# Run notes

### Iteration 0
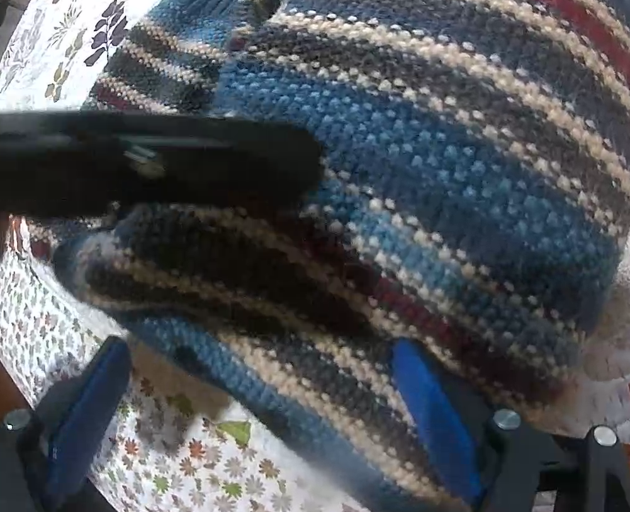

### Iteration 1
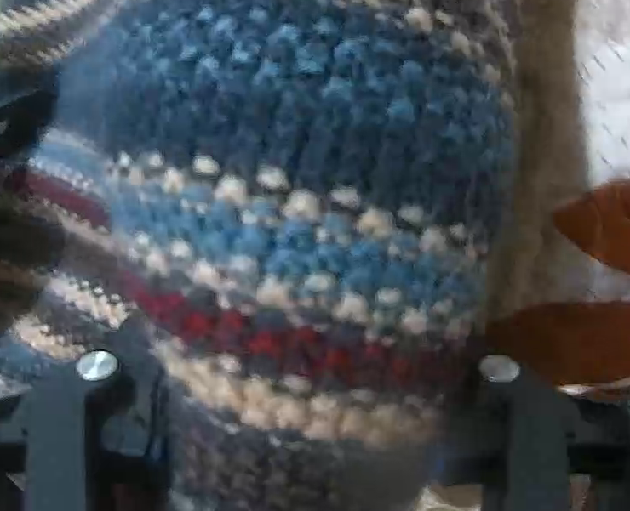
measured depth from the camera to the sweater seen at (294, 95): 64mm
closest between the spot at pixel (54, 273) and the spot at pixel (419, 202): The spot at pixel (419, 202)
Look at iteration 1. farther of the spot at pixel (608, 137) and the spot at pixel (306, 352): The spot at pixel (608, 137)
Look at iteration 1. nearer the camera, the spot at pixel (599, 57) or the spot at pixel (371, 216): The spot at pixel (371, 216)
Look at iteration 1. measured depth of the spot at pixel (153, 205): 73mm
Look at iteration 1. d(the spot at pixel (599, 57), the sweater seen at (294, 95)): 105mm
